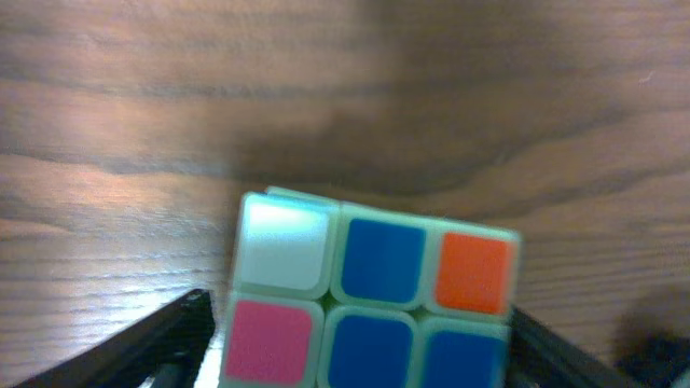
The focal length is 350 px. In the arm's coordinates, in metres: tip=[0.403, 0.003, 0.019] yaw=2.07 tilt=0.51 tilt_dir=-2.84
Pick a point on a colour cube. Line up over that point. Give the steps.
Colour cube: pixel (372, 292)
Spot straight below the gripper: (341, 321)
Offset right in the image ≈ 0.002 m
Offset up in the image ≈ 0.014 m
Image right, in the arm's axes = (cos(yaw), sin(yaw)) = (cos(2.07), sin(2.07)) = (-0.479, 0.878)
Image up, in the arm's axes = (-sin(yaw), cos(yaw)) = (-0.878, -0.479)
Move = offset right · image right + offset up · image up = 0.002 · (-0.479, 0.878) + 0.014 · (-0.878, -0.479) = (-0.013, -0.005) m
Goal = tip + move = (0.403, 0.003) + (-0.013, -0.005) = (0.390, -0.002) m
Length of the move = √((-0.013)² + (-0.005)²) = 0.014 m
Lined up to begin with (within 0.02 m)? 0.014 < 0.02, so yes
